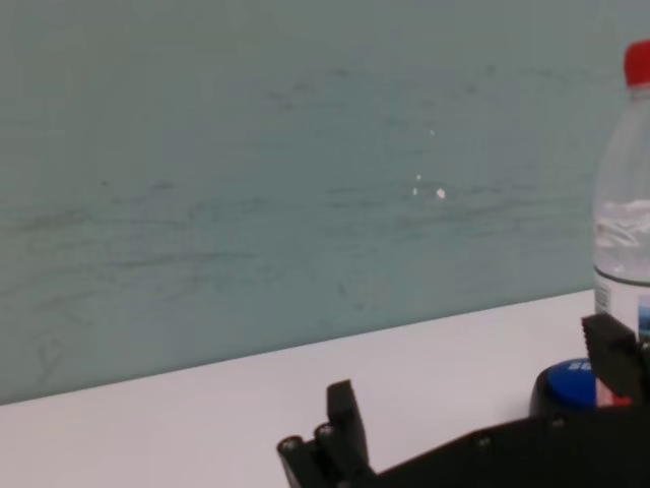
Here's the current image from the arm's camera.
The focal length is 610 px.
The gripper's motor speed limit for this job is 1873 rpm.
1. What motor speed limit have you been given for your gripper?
My gripper's motor speed limit is 1873 rpm.
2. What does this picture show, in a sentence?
It shows a black gripper near a red-capped clear bottle and a round blue-topped object on a white surface, with a scuffed grey-green wall behind.
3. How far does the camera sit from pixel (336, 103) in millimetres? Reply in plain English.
Estimated at 529 millimetres.
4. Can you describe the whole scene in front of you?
I see a white surface in front of a grey-green wall marked with dark scuffs and a few white chips. On the right is a clear plastic bottle with a red cap, next to a round blue object with a black base. Parts of my black gripper show along the bottom.
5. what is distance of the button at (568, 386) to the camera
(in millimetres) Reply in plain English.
I'd estimate 363 millimetres.
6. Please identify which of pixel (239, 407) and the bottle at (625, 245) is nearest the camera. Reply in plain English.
The bottle at (625, 245).
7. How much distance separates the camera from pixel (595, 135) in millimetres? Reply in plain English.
That's 610 millimetres.
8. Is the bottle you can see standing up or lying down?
The bottle is standing upright.
